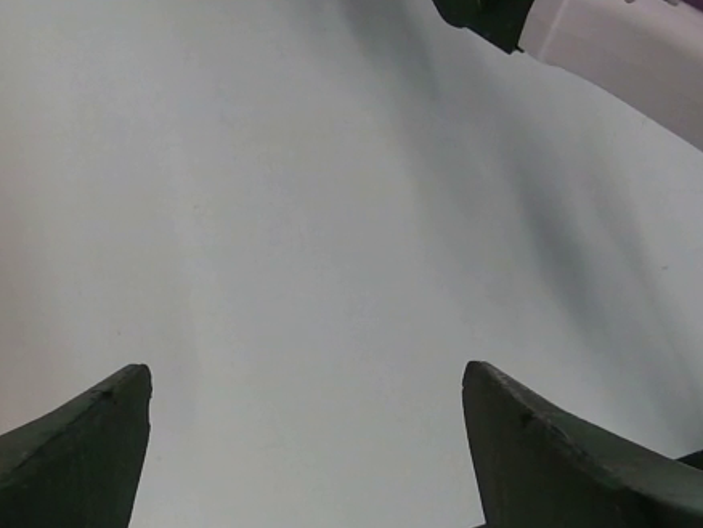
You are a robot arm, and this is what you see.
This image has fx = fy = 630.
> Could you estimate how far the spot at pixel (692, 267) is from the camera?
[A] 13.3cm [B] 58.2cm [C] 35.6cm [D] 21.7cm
B
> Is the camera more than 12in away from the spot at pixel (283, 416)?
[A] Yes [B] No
A
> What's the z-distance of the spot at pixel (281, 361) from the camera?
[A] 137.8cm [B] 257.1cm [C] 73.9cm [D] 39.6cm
D
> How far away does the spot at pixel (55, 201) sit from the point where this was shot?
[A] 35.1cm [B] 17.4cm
A
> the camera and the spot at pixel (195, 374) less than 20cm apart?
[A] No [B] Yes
A
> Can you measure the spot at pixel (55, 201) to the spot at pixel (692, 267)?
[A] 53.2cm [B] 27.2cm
A
